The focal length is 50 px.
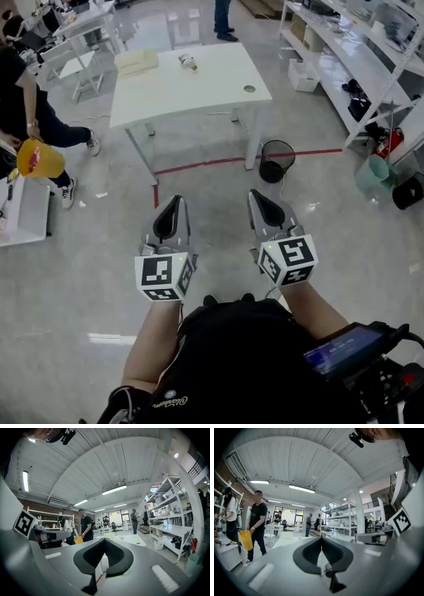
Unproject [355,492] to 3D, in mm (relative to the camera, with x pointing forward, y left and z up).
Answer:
(1732, -1506, 813)

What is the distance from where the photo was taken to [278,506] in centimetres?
439.7

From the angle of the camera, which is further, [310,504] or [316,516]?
[316,516]

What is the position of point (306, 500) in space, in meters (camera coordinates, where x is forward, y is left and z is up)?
(3.934, 1.046, 0.974)

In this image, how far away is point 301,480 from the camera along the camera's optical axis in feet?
6.335

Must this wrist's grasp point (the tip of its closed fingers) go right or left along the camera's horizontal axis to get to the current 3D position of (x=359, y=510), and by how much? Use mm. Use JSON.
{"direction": "right", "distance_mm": 1461}

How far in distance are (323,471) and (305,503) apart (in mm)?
3099

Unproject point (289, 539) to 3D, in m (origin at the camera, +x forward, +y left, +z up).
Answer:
(0.829, 0.599, -0.535)

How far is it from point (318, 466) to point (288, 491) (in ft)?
7.689

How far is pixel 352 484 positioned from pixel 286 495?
13.460 feet

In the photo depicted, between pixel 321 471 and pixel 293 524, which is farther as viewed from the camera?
pixel 293 524

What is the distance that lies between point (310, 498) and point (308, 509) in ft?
7.833

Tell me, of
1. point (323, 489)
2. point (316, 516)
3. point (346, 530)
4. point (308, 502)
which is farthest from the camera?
point (316, 516)

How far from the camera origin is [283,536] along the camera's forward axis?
0.789 metres

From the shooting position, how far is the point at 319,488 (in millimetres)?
2499

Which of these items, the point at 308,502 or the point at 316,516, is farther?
the point at 316,516

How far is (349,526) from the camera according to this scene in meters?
1.349

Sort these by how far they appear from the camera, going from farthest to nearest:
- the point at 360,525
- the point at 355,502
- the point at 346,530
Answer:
the point at 346,530
the point at 355,502
the point at 360,525

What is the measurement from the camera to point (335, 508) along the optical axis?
7.225 ft

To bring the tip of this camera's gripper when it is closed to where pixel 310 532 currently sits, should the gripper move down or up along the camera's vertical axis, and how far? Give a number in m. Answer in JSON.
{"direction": "down", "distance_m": 2.027}

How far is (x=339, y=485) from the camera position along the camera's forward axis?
2167 mm

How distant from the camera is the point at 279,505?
4464 millimetres

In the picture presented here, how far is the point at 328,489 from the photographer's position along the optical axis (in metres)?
2.515

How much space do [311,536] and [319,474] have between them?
13.429ft

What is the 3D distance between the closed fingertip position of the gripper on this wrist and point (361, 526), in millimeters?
1947

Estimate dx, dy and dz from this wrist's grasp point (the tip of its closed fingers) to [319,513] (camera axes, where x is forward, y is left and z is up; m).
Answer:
(6.159, 0.049, -0.107)

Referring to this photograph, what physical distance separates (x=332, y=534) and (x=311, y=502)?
3.112m
